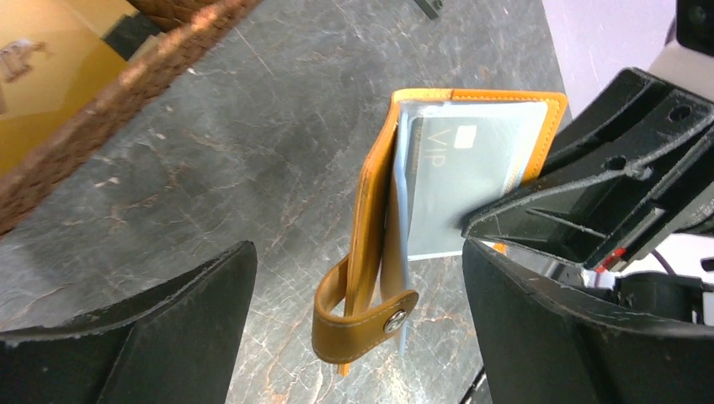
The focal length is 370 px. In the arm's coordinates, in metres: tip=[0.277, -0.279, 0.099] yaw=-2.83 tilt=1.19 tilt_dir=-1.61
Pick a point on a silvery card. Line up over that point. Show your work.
Silvery card: pixel (471, 168)
Going straight down, the gripper lands at: (260, 255)
Offset right in the image ≈ 0.052 m
Offset up in the image ≈ 0.039 m
Image right, in the arm's axes = (cos(yaw), sin(yaw)) = (cos(-2.83), sin(-2.83)) = (-0.952, -0.307)
Image up, in the arm's axes = (-sin(yaw), cos(yaw)) = (0.307, -0.952)
Move = offset right × image right + offset up × image up = 0.052 × (-0.952, -0.307) + 0.039 × (0.307, -0.952) = (-0.038, -0.053) m
Goal = tip + move = (0.277, -0.279) + (-0.038, -0.053) = (0.239, -0.332) m
Length of the move = √((-0.038)² + (-0.053)²) = 0.065 m
Already lined up (within 0.02 m)? 0.065 ≥ 0.02, so no
